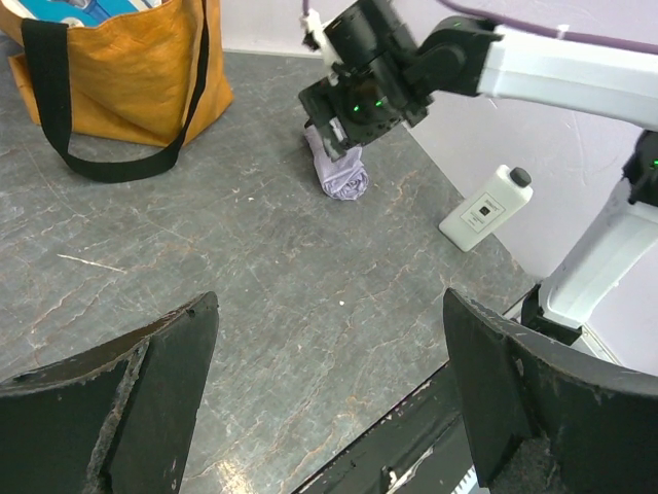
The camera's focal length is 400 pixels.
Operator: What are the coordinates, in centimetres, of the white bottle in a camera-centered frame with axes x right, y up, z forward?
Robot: (28.6, 9.2, 67.1)
